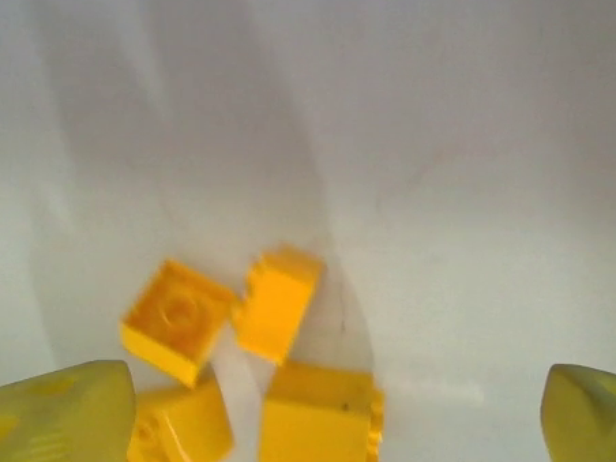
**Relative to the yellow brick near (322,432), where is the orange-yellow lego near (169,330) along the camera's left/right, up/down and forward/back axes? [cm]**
left: 5.5, up: 3.3, forward: 0.9

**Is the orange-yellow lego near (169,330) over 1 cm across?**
Yes.

